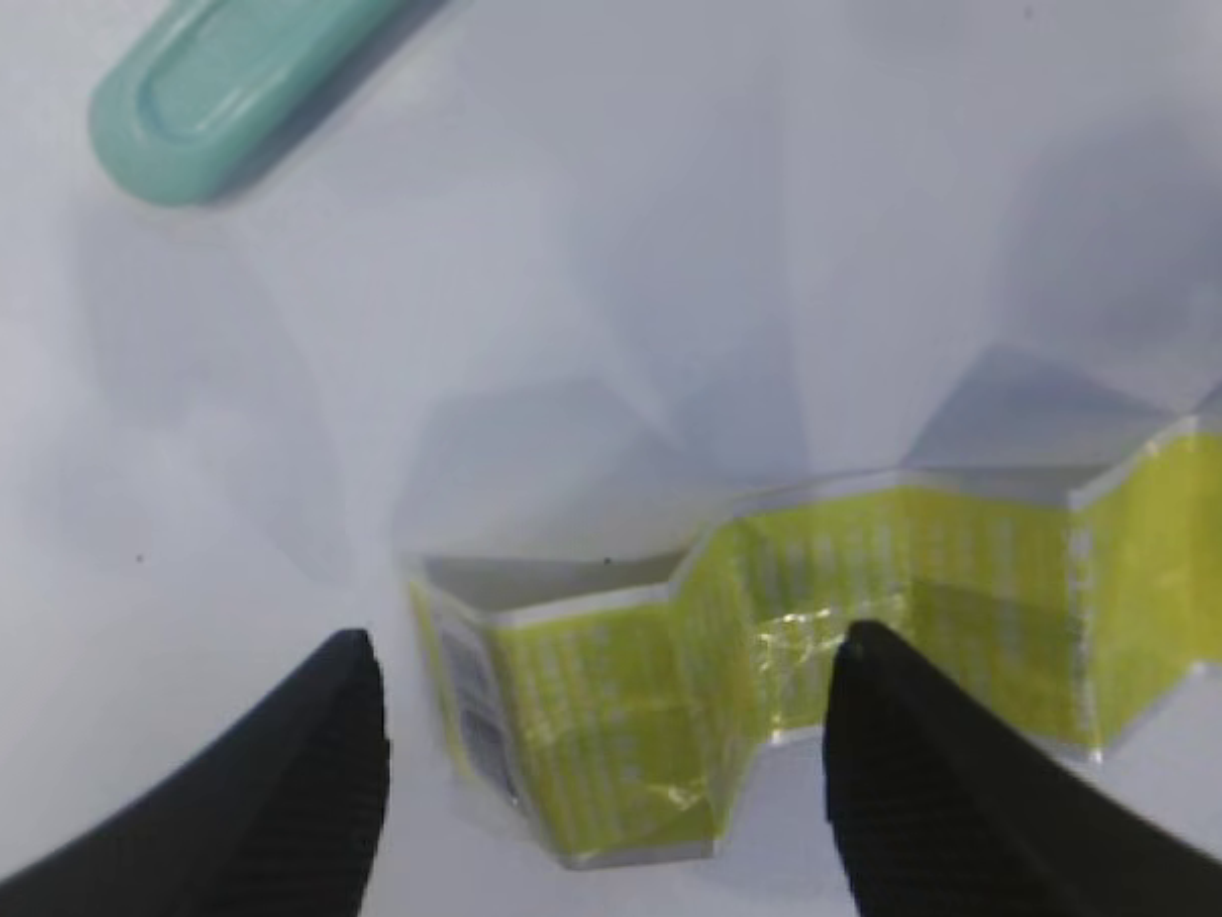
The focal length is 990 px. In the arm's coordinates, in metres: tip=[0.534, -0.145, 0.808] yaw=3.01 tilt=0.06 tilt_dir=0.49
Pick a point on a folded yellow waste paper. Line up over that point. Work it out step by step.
Folded yellow waste paper: pixel (806, 647)
Spot straight below the gripper: (598, 655)
Offset right in the picture: about 0.028 m
Offset up in the picture: about -0.006 m
Picture right, in the arm's axes = (cos(yaw), sin(yaw)) = (cos(3.01), sin(3.01)) = (-0.991, 0.131)
Picture up, in the arm's axes = (-sin(yaw), cos(yaw)) = (-0.131, -0.991)
Move = offset right * picture right + offset up * picture up = 0.028 * (-0.991, 0.131) + (-0.006) * (-0.131, -0.991) = (-0.027, 0.010) m
Goal = tip + move = (0.534, -0.145) + (-0.027, 0.010) = (0.507, -0.135) m
Distance to move = sqrt((-0.027)^2 + 0.010^2) = 0.029 m
Lined up before the move (within 0.02 m)? 0.029 >= 0.02, so no
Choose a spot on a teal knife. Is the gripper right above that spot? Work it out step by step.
Teal knife: pixel (223, 91)
Spot straight below the gripper: (598, 655)
Offset right in the picture: about -0.042 m
Offset up in the picture: about 0.063 m
Picture right, in the arm's axes = (cos(yaw), sin(yaw)) = (cos(3.01), sin(3.01)) = (-0.991, 0.131)
Picture up, in the arm's axes = (-sin(yaw), cos(yaw)) = (-0.131, -0.991)
Move = offset right * picture right + offset up * picture up = -0.042 * (-0.991, 0.131) + 0.063 * (-0.131, -0.991) = (0.033, -0.068) m
Goal = tip + move = (0.534, -0.145) + (0.033, -0.068) = (0.567, -0.213) m
Distance to move = sqrt(0.033^2 + (-0.068)^2) = 0.076 m
Lined up (within 0.02 m)? 0.076 >= 0.02, so no
